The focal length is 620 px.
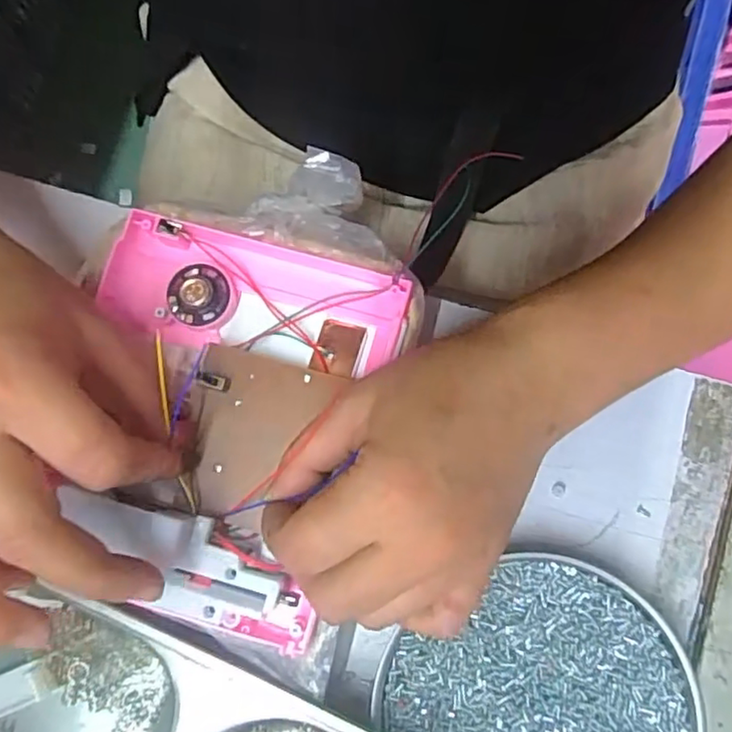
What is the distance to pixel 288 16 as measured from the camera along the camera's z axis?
16.29 inches

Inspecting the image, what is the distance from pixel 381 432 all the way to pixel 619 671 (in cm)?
15.7

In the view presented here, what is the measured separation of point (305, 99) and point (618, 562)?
0.351 m

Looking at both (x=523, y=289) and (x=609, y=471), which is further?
(x=523, y=289)

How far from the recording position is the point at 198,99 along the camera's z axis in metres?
0.396

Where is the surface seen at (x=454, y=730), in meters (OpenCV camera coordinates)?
(0.039, 0.160, 0.260)

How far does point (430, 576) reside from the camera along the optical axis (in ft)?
0.683

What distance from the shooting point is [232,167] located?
394 millimetres

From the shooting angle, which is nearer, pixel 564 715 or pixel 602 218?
pixel 564 715

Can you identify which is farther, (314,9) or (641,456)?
(314,9)

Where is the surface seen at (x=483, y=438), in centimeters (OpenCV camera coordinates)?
(4.1, 2.6, 21.1)

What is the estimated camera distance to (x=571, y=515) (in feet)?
0.943

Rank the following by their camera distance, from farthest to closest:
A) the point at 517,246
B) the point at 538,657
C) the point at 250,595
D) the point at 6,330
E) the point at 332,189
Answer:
the point at 517,246 > the point at 332,189 > the point at 538,657 > the point at 250,595 > the point at 6,330

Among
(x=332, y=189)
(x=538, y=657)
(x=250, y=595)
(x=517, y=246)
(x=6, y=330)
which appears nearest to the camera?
(x=6, y=330)

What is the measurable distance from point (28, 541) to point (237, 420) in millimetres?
97

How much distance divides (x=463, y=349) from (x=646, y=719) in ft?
0.593

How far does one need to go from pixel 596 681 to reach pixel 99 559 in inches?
8.18

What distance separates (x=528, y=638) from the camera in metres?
0.268

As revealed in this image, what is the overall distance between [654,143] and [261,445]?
33.8 cm

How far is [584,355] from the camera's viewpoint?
23.2 centimetres

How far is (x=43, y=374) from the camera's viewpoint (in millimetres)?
197

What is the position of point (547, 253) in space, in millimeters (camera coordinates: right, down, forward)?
(118, -72, 396)

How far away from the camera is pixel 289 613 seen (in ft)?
0.830
